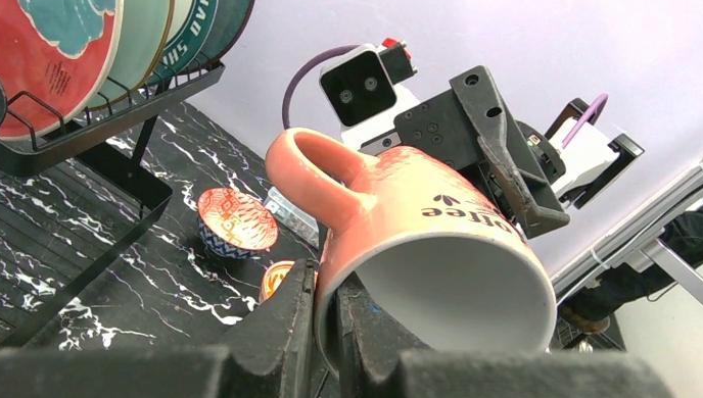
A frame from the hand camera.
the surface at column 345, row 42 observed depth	0.787 metres
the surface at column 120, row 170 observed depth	0.542 metres
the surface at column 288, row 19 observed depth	0.797 metres
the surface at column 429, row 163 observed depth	0.157 metres
